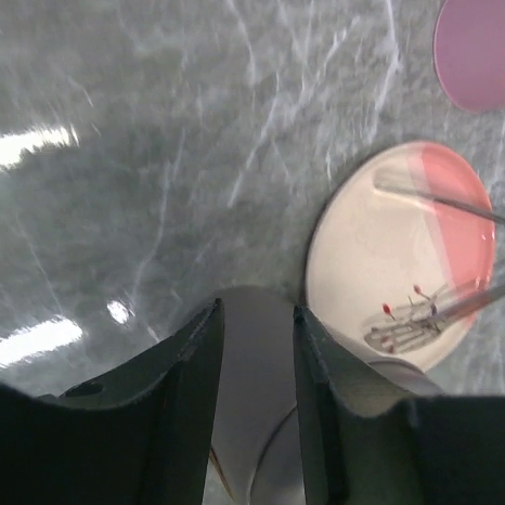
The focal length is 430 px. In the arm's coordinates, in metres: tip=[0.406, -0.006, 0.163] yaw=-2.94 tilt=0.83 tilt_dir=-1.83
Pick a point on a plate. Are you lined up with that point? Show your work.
Plate: at (392, 257)
Where the gripper would land if it went straight down: (168, 256)
Gap right in the picture ~ 0.185 m
Gap up in the picture ~ -0.010 m
Picture right, in the arm's axes = (cos(yaw), sin(yaw)) = (cos(-2.94), sin(-2.94)) = (-0.980, -0.200)
Picture up, in the arm's axes = (-sin(yaw), cos(yaw)) = (0.200, -0.980)
Move = gap right * picture right + gap up * picture up = 0.185 * (-0.980, -0.200) + (-0.010) * (0.200, -0.980) = (-0.183, -0.027) m
Target = tip + move = (0.406, -0.006) + (-0.183, -0.027) = (0.223, -0.033) m
Length of the move = sqrt((-0.183)**2 + (-0.027)**2) = 0.185 m
Lined up (within 0.02 m)? 0.185 >= 0.02, so no
